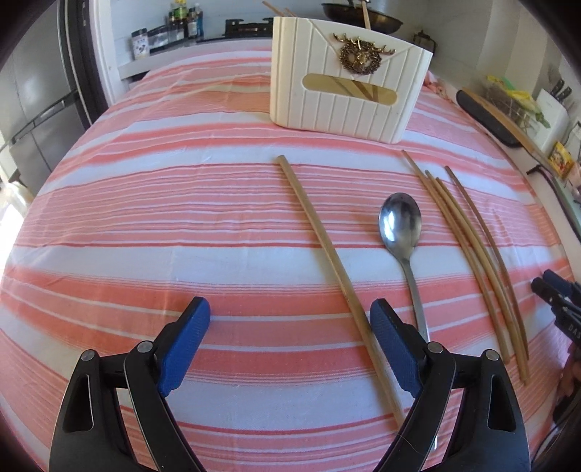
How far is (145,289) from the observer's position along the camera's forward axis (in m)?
0.115

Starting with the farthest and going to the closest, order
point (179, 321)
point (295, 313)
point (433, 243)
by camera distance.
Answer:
point (433, 243) → point (295, 313) → point (179, 321)

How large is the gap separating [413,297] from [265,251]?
98 mm

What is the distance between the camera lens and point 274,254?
5.33 inches

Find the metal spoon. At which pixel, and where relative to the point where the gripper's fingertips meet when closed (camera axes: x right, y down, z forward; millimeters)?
[401,221], offset (76, -47, 7)

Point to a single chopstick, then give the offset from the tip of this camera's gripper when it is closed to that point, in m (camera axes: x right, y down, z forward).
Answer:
(331, 250), offset (0.027, -0.028, 0.010)

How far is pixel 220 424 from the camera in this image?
0.079 m

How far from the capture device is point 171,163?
178 mm

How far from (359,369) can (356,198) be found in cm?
12.1

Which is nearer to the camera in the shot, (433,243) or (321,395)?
(321,395)

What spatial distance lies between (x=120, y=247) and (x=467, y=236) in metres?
0.284

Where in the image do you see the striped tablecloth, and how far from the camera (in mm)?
(181, 232), 140 mm

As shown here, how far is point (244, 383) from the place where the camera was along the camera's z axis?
9.4 cm

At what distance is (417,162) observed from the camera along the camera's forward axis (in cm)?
20.7

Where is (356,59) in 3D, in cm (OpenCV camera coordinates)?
(6.1, -16.0, 14.4)

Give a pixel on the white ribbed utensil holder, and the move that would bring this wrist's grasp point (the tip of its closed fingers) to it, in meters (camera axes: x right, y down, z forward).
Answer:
(349,90), offset (0.059, -0.180, 0.047)

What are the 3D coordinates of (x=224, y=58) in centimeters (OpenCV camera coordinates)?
(-16.1, -46.1, 41.2)

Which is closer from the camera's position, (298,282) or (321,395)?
(321,395)

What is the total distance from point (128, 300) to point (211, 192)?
98 mm

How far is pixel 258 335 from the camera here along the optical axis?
0.109 m

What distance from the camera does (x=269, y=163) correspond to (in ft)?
0.598
